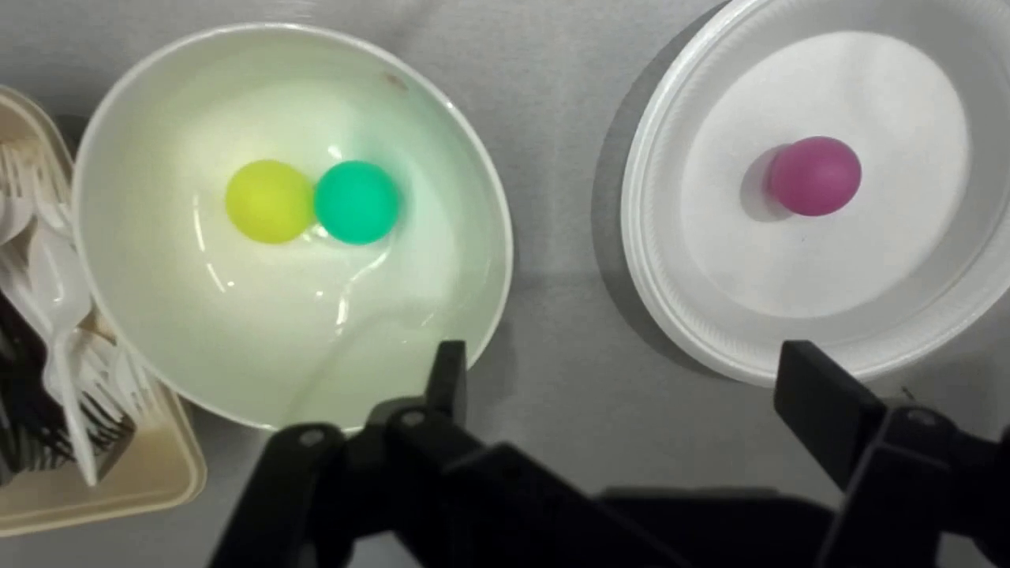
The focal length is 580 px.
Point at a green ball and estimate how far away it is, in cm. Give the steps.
Pixel: (356, 188)
Edges: (314, 202), (399, 202)
Apparent size = 399 - 314 = 85 px
True size ≈ 3.8 cm
Distance = focal length × true size / apparent size = 580 × 3.8 / 85 = 25.9 cm
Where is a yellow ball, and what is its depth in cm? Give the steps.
Pixel: (268, 198)
Edges: (269, 159), (269, 242)
Apparent size = 242 - 159 = 83 px
True size ≈ 3.9 cm
Distance = focal length × true size / apparent size = 580 × 3.9 / 83 = 27.3 cm
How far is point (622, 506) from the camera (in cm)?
9.3
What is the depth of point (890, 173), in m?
0.311
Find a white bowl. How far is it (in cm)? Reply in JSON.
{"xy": [293, 330], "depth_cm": 30.1}
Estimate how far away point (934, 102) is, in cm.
29.8
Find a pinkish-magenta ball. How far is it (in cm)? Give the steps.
Pixel: (815, 176)
Edges: (814, 137), (814, 215)
Apparent size = 215 - 137 = 78 px
True size ≈ 3.8 cm
Distance = focal length × true size / apparent size = 580 × 3.8 / 78 = 28.3 cm
